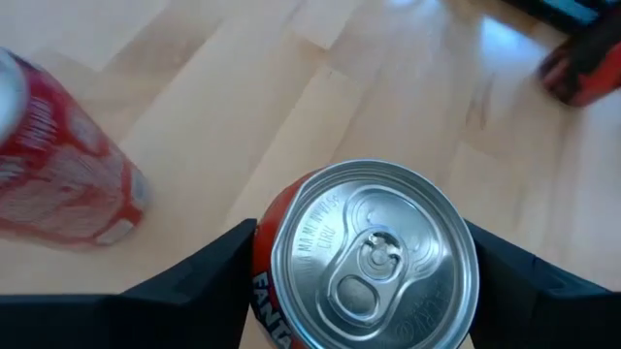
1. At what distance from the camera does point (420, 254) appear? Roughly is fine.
0.08 meters
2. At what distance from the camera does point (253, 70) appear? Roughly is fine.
0.27 meters
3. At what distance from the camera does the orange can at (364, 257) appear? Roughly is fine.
0.08 meters
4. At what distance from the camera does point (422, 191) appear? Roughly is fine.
0.09 meters
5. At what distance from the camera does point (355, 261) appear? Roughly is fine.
0.08 meters
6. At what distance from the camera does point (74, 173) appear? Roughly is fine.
0.12 meters
